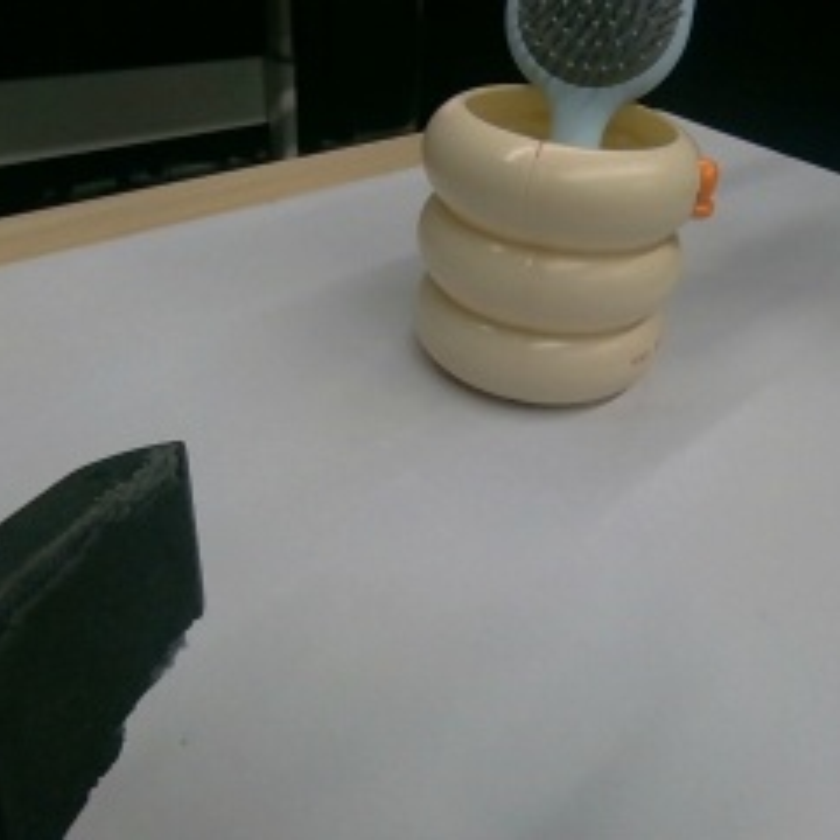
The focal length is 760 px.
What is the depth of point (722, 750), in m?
0.20
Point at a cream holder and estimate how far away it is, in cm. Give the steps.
Pixel: (547, 246)
Endpoints: (423, 226), (681, 271)
Size in the image = sqrt((681 - 423)^2 + (271 - 226)^2) = 262 px
Actual size ≈ 9.7 cm
Distance = focal length * actual size / size in the image = 760 * 9.7 / 262 = 28.1 cm
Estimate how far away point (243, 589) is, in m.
0.21
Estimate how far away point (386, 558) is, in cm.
23.1
